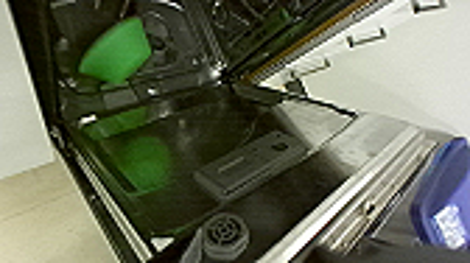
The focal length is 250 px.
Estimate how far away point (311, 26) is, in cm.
62.7
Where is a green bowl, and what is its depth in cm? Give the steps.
Position in the image: (118, 54)
Opposite edges: (92, 74), (145, 32)
Apparent size = √((145 − 92)² + (74 − 32)²) = 68 px
True size ≈ 20.2 cm
Depth = focal length × true size ÷ apparent size = 250 × 20.2 ÷ 68 = 74.3 cm
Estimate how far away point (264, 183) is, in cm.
37.3
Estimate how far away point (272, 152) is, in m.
0.44
